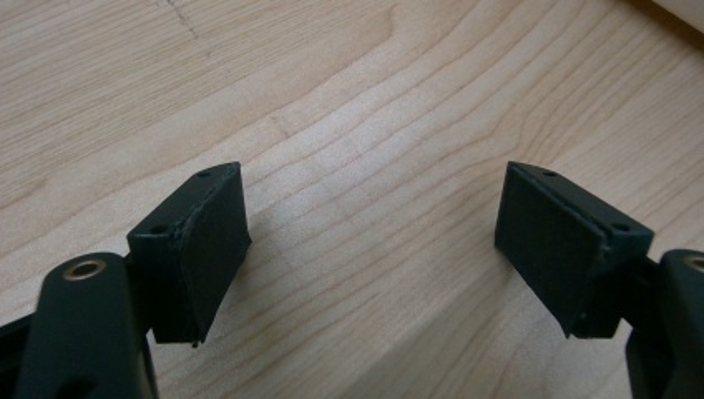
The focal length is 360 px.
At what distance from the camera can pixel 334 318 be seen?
3.82 inches

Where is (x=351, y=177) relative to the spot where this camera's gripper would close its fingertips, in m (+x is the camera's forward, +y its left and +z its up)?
(0.007, 0.005, 0.003)

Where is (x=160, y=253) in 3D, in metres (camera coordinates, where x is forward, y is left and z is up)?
(0.063, 0.034, -0.009)

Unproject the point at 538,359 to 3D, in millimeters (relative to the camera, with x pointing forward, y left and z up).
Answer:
(93, -49, -42)

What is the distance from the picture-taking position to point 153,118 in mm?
122

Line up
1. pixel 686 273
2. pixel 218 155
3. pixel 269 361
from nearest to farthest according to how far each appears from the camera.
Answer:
1. pixel 686 273
2. pixel 269 361
3. pixel 218 155

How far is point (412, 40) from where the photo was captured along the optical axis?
14.0cm

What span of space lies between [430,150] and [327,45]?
0.193 feet

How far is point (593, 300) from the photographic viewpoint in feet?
0.23

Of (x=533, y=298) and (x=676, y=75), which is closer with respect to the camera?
(x=533, y=298)

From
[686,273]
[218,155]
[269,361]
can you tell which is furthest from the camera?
[218,155]

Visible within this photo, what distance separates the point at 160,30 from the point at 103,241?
0.282 ft

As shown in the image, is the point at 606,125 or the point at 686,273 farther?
the point at 606,125

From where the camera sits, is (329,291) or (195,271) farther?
(329,291)

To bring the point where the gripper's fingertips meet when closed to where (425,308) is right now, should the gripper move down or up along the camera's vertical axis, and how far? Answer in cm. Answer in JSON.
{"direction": "down", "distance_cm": 3.4}

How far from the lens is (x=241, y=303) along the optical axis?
9.8cm

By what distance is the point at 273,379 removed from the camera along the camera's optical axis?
0.09m

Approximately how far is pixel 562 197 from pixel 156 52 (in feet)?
0.47

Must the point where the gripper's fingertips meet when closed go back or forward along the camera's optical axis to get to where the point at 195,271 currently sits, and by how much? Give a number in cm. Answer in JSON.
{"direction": "back", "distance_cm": 3.9}

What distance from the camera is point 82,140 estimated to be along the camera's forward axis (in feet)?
0.39

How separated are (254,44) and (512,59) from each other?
0.10m

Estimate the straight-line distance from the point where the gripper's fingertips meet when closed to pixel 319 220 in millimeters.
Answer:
18

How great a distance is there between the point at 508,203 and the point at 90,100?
140 mm

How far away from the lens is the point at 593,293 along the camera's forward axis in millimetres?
68

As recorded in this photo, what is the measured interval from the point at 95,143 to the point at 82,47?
0.152 feet

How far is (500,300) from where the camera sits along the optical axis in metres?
0.10

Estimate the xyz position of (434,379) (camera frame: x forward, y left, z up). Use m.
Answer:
(0.091, -0.021, -0.046)
